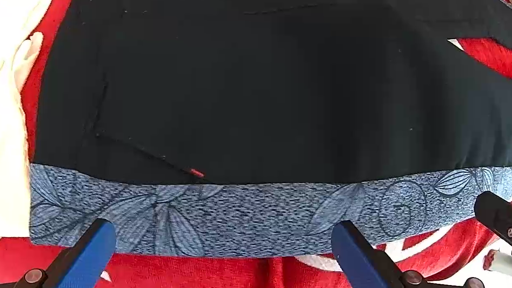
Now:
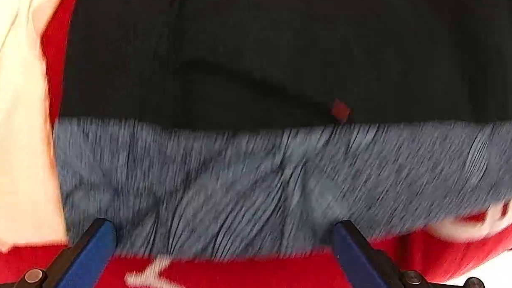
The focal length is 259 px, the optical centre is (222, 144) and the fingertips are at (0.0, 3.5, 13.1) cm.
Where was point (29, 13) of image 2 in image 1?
[11, 71]
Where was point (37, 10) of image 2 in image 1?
[17, 71]
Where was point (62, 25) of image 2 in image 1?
[36, 86]
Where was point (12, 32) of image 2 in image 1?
[0, 77]
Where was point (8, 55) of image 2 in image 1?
out of view
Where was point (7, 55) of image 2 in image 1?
out of view
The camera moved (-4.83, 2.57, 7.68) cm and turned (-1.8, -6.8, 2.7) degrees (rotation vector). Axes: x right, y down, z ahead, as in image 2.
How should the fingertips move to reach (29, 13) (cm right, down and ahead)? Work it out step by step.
Same point in image 1: (11, 71)
Lens distortion: too large to triangulate
Depth ~ 14.1 cm
Right of the camera ~ -15.2 cm
Down from the camera ~ -10.3 cm
From the fingertips = (right, down, depth) - fingertips = (-15.2, -10.3, 14.1) - (0.0, 3.5, 13.1) = (-15.2, -13.8, 1.0) cm
Would the fingertips close on that exact spot? no
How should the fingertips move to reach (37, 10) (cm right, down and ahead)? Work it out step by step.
Same point in image 1: (17, 71)
Lens distortion: too large to triangulate
Depth ~ 14.1 cm
Right of the camera ~ -14.3 cm
Down from the camera ~ -10.4 cm
From the fingertips = (right, down, depth) - fingertips = (-14.3, -10.4, 14.1) - (0.0, 3.5, 13.1) = (-14.3, -13.9, 1.0) cm
Would the fingertips close on that exact spot? no
